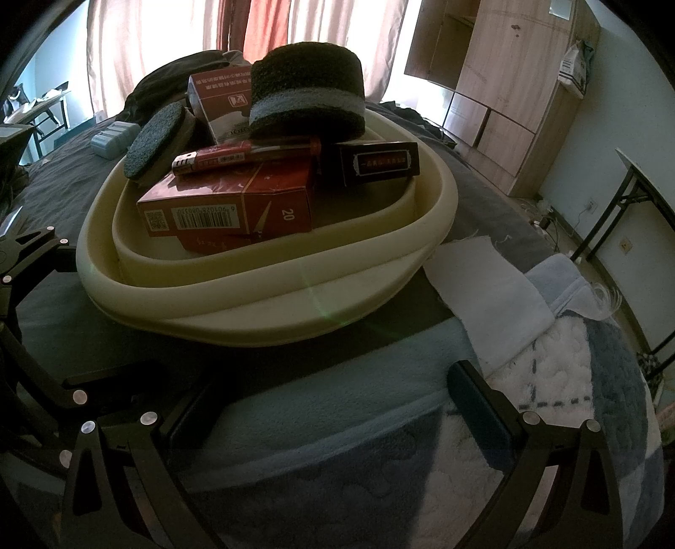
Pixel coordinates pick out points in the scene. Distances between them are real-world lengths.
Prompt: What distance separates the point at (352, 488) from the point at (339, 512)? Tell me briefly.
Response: 1.1 centimeters

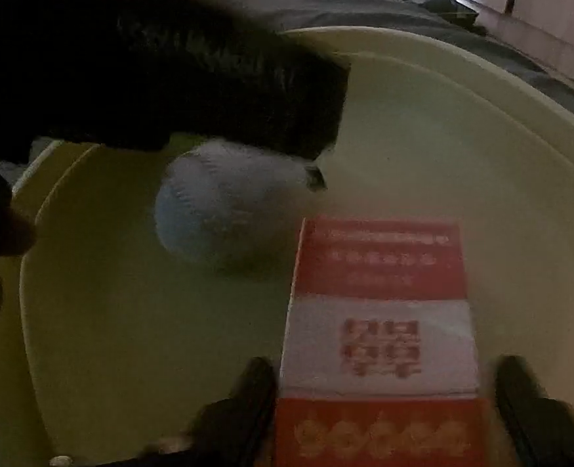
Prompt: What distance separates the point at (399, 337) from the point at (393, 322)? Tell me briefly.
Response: 0.5 centimeters

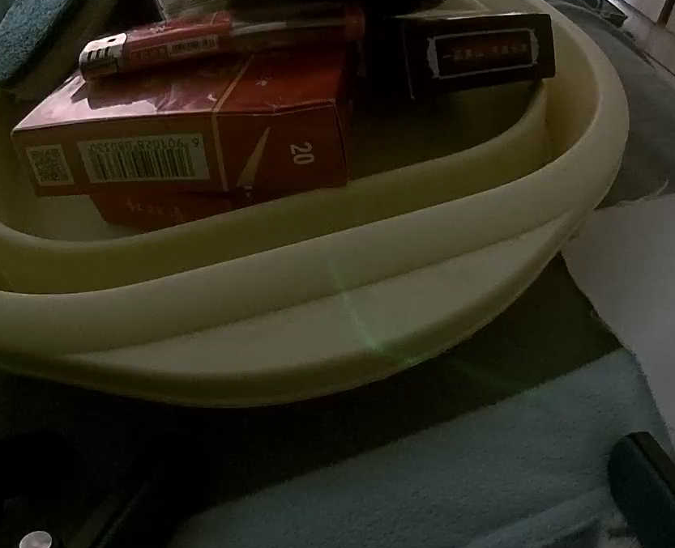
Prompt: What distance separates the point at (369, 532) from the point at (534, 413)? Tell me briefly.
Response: 4.7 centimeters

